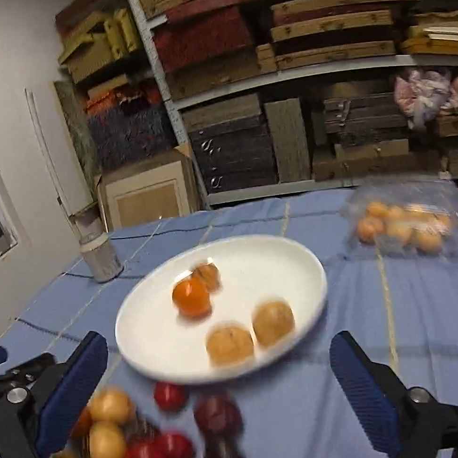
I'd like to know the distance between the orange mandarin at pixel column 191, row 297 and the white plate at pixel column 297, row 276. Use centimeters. 13.2 centimeters
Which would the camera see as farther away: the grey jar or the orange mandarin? the grey jar
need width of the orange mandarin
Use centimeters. 4.2 centimeters
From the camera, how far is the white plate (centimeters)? 35.0 centimeters
